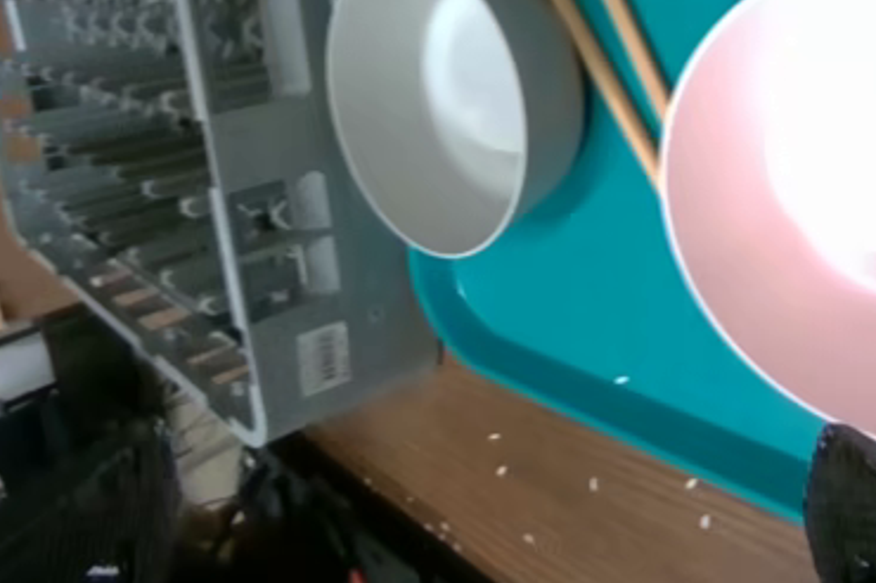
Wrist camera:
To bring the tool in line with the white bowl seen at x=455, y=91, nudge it left.
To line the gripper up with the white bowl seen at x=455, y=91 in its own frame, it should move 1.6cm left and 3.5cm down.
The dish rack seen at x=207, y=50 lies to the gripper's left.
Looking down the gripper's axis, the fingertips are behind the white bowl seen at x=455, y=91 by 25.6cm.
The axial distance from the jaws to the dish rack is 23.3cm.
